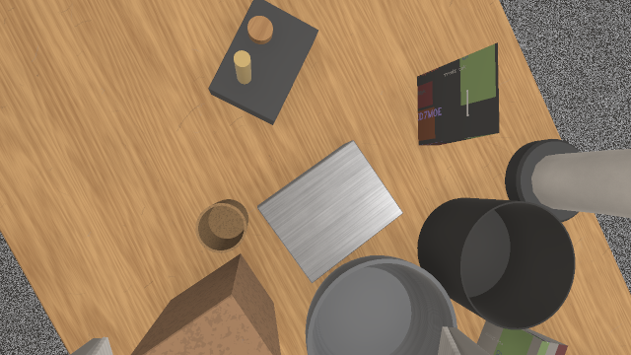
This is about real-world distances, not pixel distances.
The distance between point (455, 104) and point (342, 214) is 144 mm.
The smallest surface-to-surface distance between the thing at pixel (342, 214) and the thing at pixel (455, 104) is 65 mm.
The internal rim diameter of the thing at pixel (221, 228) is 35 mm.
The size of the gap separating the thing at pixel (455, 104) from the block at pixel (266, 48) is 113 mm.
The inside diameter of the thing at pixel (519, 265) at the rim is 105 mm.
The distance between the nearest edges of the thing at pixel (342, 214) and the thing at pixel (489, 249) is 40 mm.
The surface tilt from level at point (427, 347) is 73°.
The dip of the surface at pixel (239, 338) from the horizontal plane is 0°.
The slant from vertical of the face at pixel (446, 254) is 0°.
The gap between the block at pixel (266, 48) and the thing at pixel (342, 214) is 55 mm.
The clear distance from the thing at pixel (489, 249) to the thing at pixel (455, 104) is 59 mm.
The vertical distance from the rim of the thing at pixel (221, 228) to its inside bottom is 59 mm.
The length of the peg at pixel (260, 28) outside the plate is 9 mm.
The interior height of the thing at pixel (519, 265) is 79 mm.
